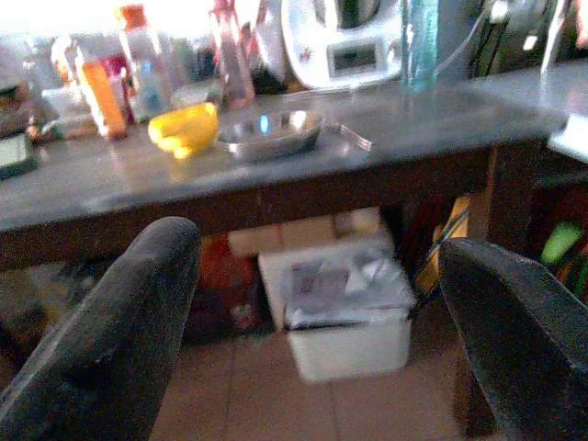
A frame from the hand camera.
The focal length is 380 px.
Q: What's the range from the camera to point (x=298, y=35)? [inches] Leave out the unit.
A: 33.7
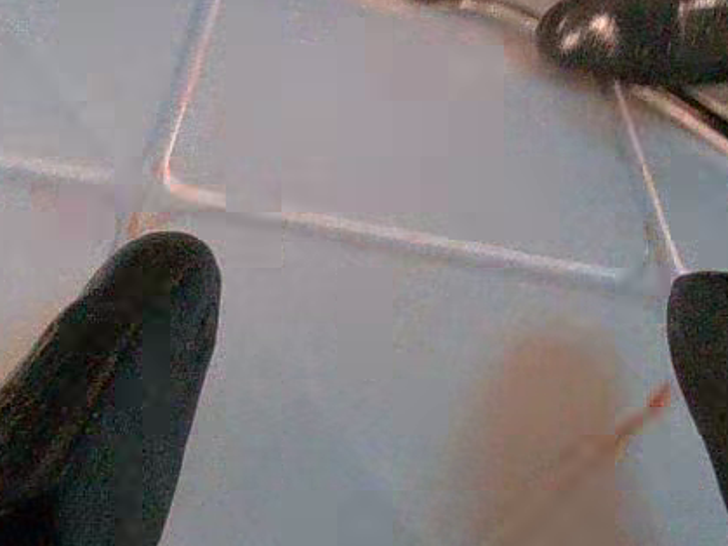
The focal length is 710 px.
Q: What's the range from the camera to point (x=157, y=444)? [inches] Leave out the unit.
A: 3.1
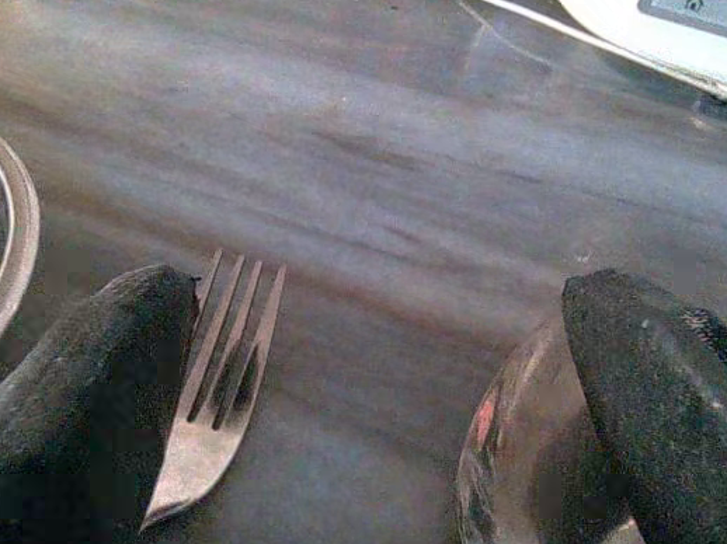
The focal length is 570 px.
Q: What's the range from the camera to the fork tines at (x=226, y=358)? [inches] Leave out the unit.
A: 5.3
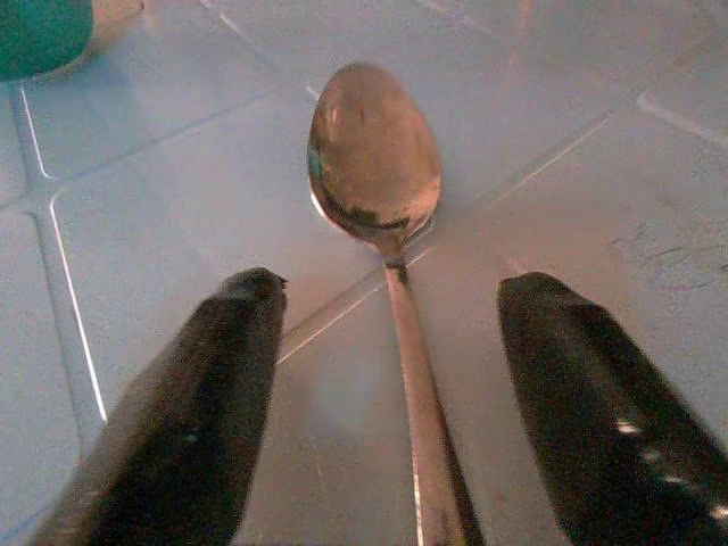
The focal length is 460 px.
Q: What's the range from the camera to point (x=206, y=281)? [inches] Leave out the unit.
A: 5.3
